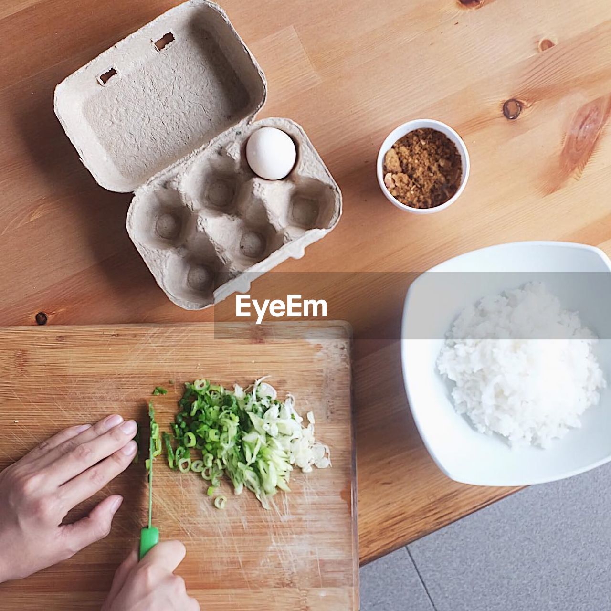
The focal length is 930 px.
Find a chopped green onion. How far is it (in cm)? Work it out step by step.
Pixel: (244, 438)
Edges: (174, 421), (328, 458)
Apparent size = sqrt((328 - 174)^2 + (458 - 421)^2) = 158 px
True size: about 14.4 cm
Distance from the camera = focal length * true size / apparent size = 930 * 14.4 / 158 = 84.8 cm
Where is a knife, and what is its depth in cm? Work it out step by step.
Pixel: (150, 529)
Edges: (141, 558), (152, 403)
Apparent size = sqrt((152 - 141)^2 + (558 - 403)^2) = 155 px
True size: about 14.0 cm
Distance from the camera = focal length * true size / apparent size = 930 * 14.0 / 155 = 84.0 cm
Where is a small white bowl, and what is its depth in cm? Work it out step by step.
Pixel: (401, 134)
Edges: (420, 214), (425, 118)
Apparent size = sqrt((425 - 420)^2 + (214 - 118)^2) = 96 px
True size: about 8.6 cm
Distance from the camera = focal length * true size / apparent size = 930 * 8.6 / 96 = 83.3 cm
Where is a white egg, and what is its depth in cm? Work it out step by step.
Pixel: (270, 153)
Edges: (259, 130), (283, 178)
Apparent size = sqrt((283 - 259)^2 + (178 - 130)^2) = 54 px
True size: about 4.7 cm
Distance from the camera = focal length * true size / apparent size = 930 * 4.7 / 54 = 80.9 cm
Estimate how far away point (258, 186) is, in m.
0.826
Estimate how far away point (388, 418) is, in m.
0.866
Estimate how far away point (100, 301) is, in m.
0.882
